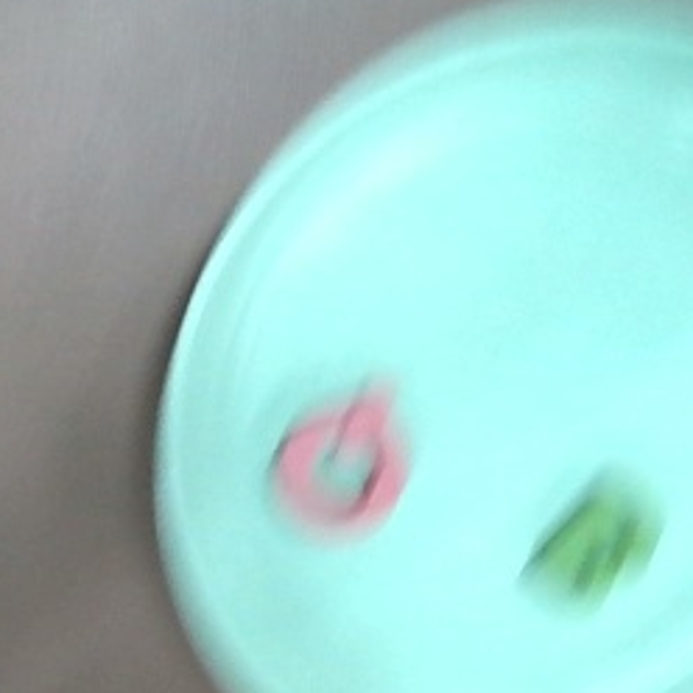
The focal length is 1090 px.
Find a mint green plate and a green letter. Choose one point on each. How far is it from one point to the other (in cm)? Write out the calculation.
Mint green plate: pixel (652, 247), depth ≈ 26.9 cm
Green letter: pixel (588, 540), depth ≈ 28.6 cm
Difference in the image plane ≈ 7.5 cm
Depth difference = 28.6 − 26.9 = 1.7 cm
Total distance = √(difference in the image plane² + depth difference²) = √(7.5² + 1.7²) = 7.7 cm
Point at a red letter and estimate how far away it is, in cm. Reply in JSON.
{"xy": [342, 465], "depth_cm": 27.3}
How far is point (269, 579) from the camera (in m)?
0.27
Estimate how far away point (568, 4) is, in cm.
25.4
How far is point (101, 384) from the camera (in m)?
0.27
